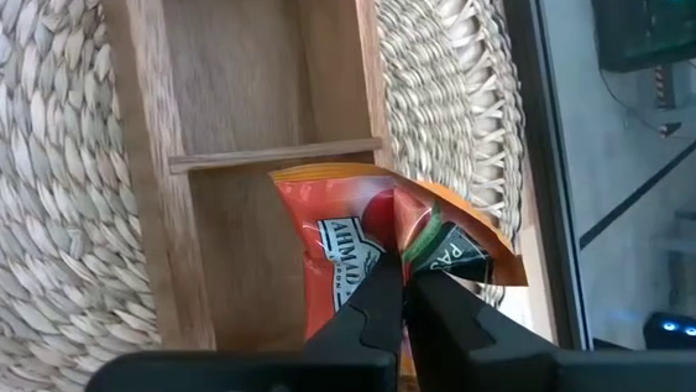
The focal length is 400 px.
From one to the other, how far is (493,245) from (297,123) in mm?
103

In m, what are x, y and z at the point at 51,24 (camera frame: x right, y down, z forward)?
(-0.094, -0.055, 0.130)

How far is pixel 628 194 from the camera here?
2.355 meters

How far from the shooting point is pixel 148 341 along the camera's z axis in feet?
0.483

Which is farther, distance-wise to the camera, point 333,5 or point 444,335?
point 333,5

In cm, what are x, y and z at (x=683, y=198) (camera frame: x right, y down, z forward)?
(252.4, 1.8, 289.7)

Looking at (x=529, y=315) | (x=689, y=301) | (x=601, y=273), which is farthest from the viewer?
(x=689, y=301)

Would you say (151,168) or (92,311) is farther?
(92,311)

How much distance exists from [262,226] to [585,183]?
7.522 ft

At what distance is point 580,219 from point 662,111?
1.033m

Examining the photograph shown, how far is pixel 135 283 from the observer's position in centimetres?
14.5

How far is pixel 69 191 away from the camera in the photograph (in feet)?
0.439

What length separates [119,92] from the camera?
0.441ft

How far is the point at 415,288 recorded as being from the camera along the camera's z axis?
8.5cm

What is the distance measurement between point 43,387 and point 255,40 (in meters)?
0.140

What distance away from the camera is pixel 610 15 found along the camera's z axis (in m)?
2.032

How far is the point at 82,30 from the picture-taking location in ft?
0.444

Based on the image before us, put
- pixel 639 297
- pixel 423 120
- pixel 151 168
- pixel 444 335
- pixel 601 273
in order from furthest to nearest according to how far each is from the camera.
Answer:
pixel 639 297
pixel 601 273
pixel 423 120
pixel 151 168
pixel 444 335

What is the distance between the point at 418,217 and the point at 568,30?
2.276 meters

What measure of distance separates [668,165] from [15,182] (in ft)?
11.578

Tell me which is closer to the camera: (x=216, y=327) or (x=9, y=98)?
(x=9, y=98)

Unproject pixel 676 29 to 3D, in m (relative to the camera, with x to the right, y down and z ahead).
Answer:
(1.592, -0.808, 1.866)

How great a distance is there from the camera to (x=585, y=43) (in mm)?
2030
